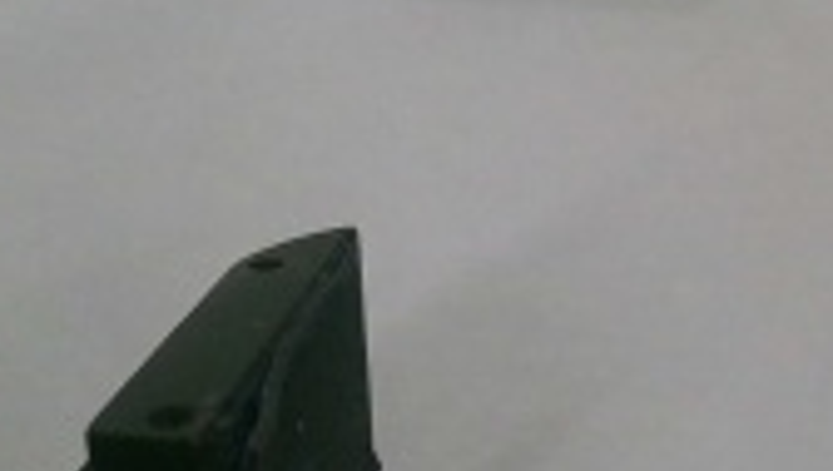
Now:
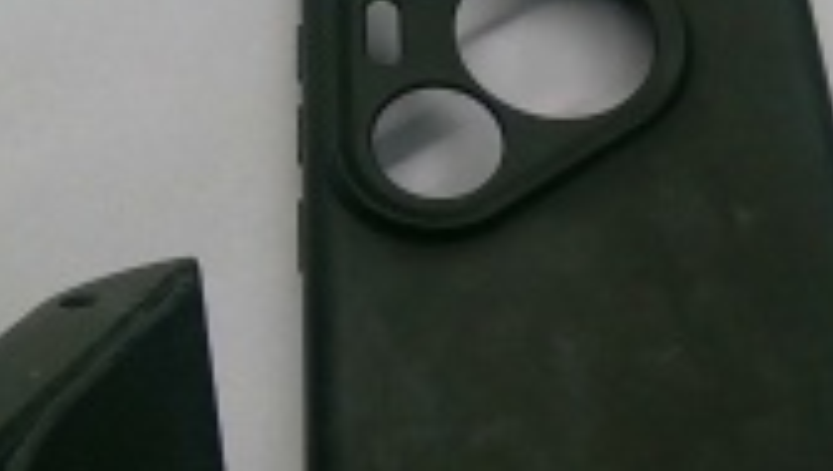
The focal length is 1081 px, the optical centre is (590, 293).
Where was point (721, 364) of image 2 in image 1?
out of view
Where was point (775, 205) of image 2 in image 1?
out of view
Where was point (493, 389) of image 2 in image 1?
out of view
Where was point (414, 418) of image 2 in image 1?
out of view
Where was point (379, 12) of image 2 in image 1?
out of view
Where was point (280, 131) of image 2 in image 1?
out of view
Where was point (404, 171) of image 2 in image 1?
out of view
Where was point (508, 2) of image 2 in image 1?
out of view
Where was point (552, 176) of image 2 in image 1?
out of view
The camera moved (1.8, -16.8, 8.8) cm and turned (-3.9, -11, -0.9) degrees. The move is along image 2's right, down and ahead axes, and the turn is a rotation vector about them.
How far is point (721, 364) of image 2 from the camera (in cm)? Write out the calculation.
Match in image 1: out of view, so can't triangulate
Depth ≈ 14.0 cm
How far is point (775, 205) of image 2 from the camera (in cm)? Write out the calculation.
Match in image 1: out of view, so can't triangulate
Depth ≈ 15.1 cm
